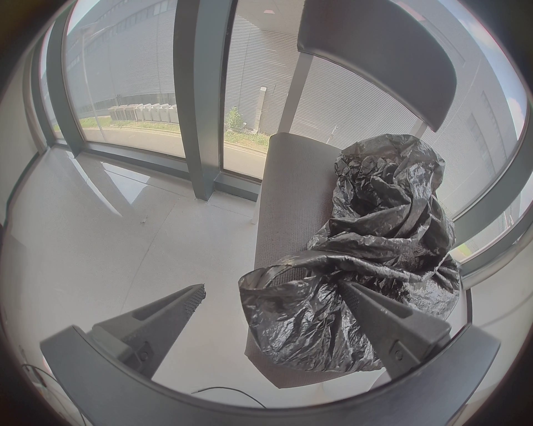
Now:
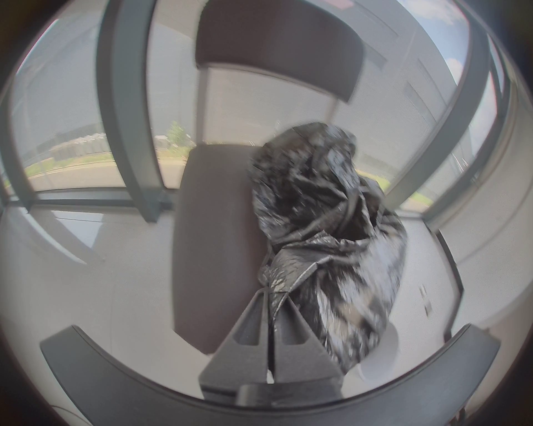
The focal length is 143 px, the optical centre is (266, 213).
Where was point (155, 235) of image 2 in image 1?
[202, 212]
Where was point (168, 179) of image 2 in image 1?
[225, 161]
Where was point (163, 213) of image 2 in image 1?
[215, 193]
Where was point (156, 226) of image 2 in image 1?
[205, 204]
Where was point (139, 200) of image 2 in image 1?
[195, 175]
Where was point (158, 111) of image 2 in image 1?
[233, 91]
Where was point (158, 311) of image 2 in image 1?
[184, 288]
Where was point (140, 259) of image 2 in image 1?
[181, 232]
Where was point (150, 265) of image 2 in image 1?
[189, 241]
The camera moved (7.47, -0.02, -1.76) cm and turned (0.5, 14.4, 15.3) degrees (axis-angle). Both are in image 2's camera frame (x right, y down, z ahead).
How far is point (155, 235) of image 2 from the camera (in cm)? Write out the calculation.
Same point in image 1: (202, 212)
Lens distortion: too large to triangulate
Depth ≈ 52.8 cm
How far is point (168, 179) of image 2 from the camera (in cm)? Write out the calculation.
Same point in image 1: (225, 161)
Lens distortion: too large to triangulate
Depth ≈ 58.4 cm
